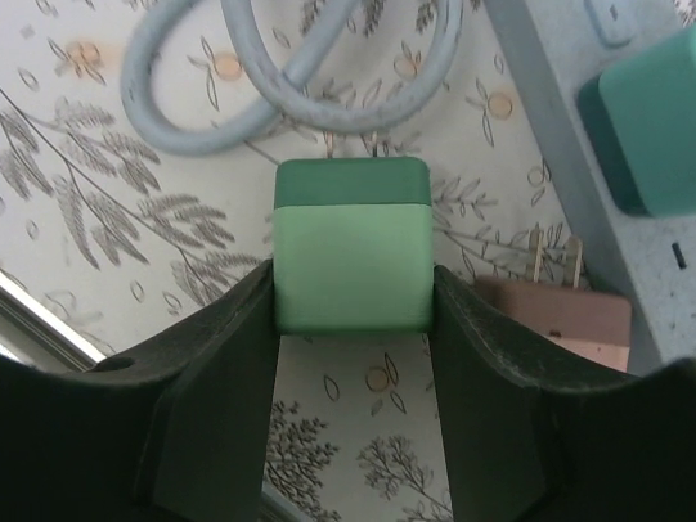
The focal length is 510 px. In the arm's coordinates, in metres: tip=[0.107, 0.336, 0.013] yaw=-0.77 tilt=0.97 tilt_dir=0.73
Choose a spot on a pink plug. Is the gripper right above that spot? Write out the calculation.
Pink plug: pixel (578, 314)
Going straight down, the gripper lands at: (355, 276)
Error right in the image ≈ 0.061 m
Error up in the image ≈ -0.009 m
Image right, in the arm's axes = (cos(yaw), sin(yaw)) = (cos(-0.77), sin(-0.77)) = (0.718, -0.696)
Image up, in the arm's axes = (-sin(yaw), cos(yaw)) = (0.696, 0.718)
Move = error right × image right + error up × image up = 0.061 × (0.718, -0.696) + (-0.009) × (0.696, 0.718) = (0.038, -0.049) m
New position = tip + move = (0.107, 0.336) + (0.038, -0.049) = (0.145, 0.287) m
Distance to move = √(0.038² + (-0.049)²) = 0.062 m
Lined up (within 0.02 m)? 0.062 ≥ 0.02, so no
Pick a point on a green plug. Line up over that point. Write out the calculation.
Green plug: pixel (353, 246)
Going straight down, the gripper lands at: (355, 276)
Error right in the image ≈ -0.003 m
Error up in the image ≈ 0.009 m
Image right, in the arm's axes = (cos(yaw), sin(yaw)) = (cos(-0.77), sin(-0.77)) = (0.718, -0.696)
Image up, in the arm's axes = (-sin(yaw), cos(yaw)) = (0.696, 0.718)
Move = error right × image right + error up × image up = -0.003 × (0.718, -0.696) + 0.009 × (0.696, 0.718) = (0.004, 0.009) m
New position = tip + move = (0.107, 0.336) + (0.004, 0.009) = (0.111, 0.345) m
Distance to move = √(0.004² + 0.009²) = 0.010 m
Already lined up (within 0.02 m)? 0.010 < 0.02, so yes
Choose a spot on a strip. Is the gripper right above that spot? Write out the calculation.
Strip: pixel (565, 46)
Going straight down, the gripper lands at: (355, 276)
Error right in the image ≈ 0.058 m
Error up in the image ≈ 0.066 m
Image right, in the arm's axes = (cos(yaw), sin(yaw)) = (cos(-0.77), sin(-0.77)) = (0.718, -0.696)
Image up, in the arm's axes = (-sin(yaw), cos(yaw)) = (0.696, 0.718)
Move = error right × image right + error up × image up = 0.058 × (0.718, -0.696) + 0.066 × (0.696, 0.718) = (0.088, 0.007) m
New position = tip + move = (0.107, 0.336) + (0.088, 0.007) = (0.195, 0.343) m
Distance to move = √(0.088² + 0.007²) = 0.088 m
Lined up (within 0.02 m)? 0.088 ≥ 0.02, so no
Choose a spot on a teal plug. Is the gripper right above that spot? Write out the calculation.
Teal plug: pixel (687, 118)
Going straight down, the gripper lands at: (355, 276)
Error right in the image ≈ 0.065 m
Error up in the image ≈ 0.035 m
Image right, in the arm's axes = (cos(yaw), sin(yaw)) = (cos(-0.77), sin(-0.77)) = (0.718, -0.696)
Image up, in the arm's axes = (-sin(yaw), cos(yaw)) = (0.696, 0.718)
Move = error right × image right + error up × image up = 0.065 × (0.718, -0.696) + 0.035 × (0.696, 0.718) = (0.071, -0.020) m
New position = tip + move = (0.107, 0.336) + (0.071, -0.020) = (0.178, 0.316) m
Distance to move = √(0.071² + (-0.020)²) = 0.074 m
Lined up (within 0.02 m)? 0.074 ≥ 0.02, so no
